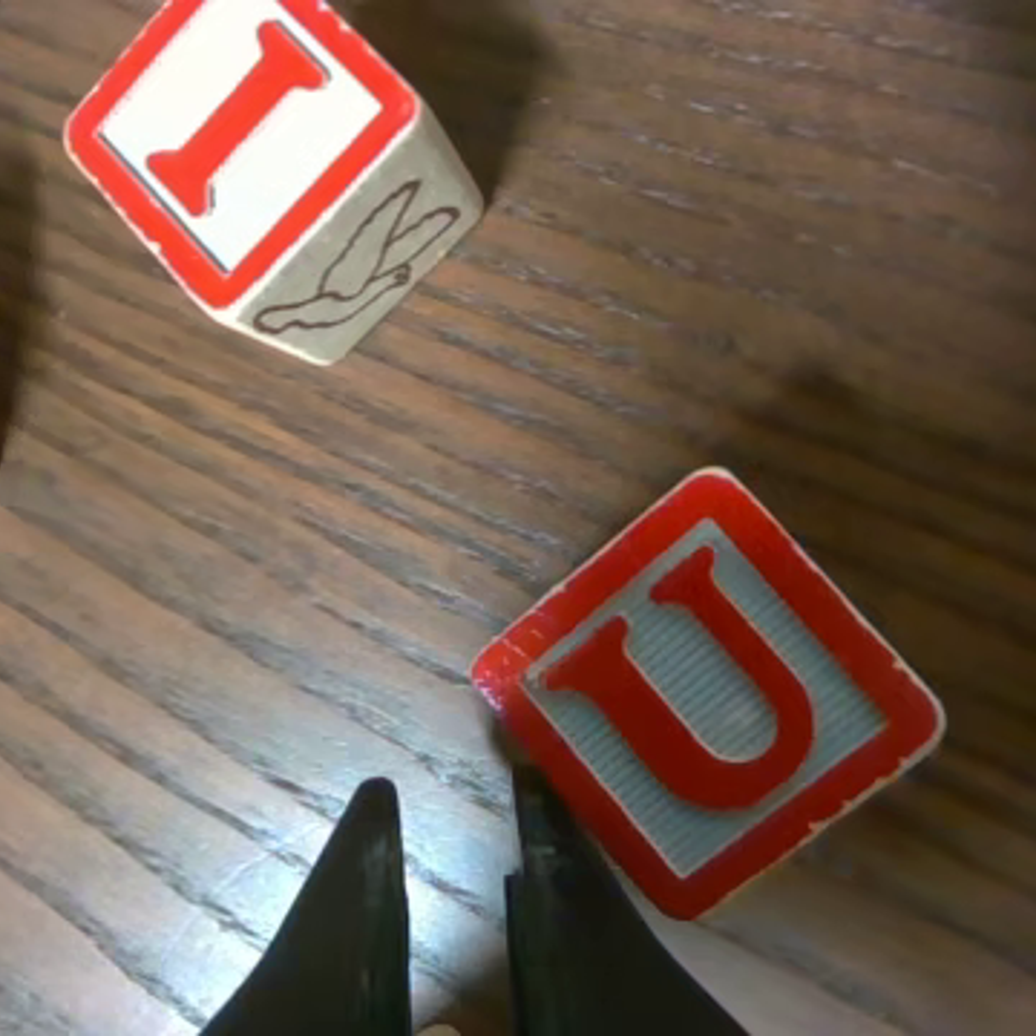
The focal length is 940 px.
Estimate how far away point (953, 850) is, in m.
0.102
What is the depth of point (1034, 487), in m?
0.101
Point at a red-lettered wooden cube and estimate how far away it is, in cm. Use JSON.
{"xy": [254, 139], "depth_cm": 9.3}
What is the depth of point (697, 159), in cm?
11.1
